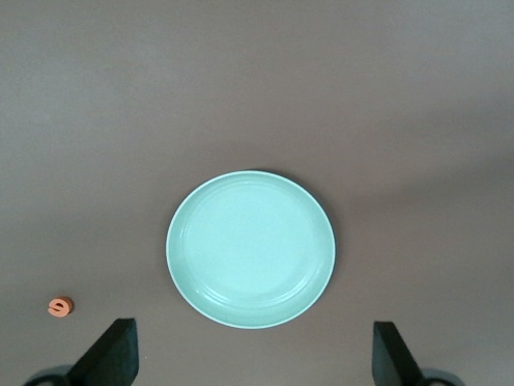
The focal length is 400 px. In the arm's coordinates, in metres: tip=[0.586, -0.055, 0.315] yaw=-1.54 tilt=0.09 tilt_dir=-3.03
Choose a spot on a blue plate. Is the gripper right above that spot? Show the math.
Blue plate: pixel (252, 245)
Where the gripper would land: (271, 182)
Offset right in the image ~ -0.025 m
Offset up in the image ~ -0.081 m
Image right, in the arm's axes = (cos(yaw), sin(yaw)) = (cos(-1.54), sin(-1.54)) = (0.031, -1.000)
Image up, in the arm's axes = (-sin(yaw), cos(yaw)) = (1.000, 0.031)
Move = offset right * image right + offset up * image up = -0.025 * (0.031, -1.000) + (-0.081) * (1.000, 0.031) = (-0.082, 0.022) m
New position = tip + move = (0.586, -0.055) + (-0.082, 0.022) = (0.504, -0.033) m
Distance to move = sqrt((-0.082)**2 + 0.022**2) = 0.085 m
Lined up (within 0.02 m)? 0.085 >= 0.02, so no
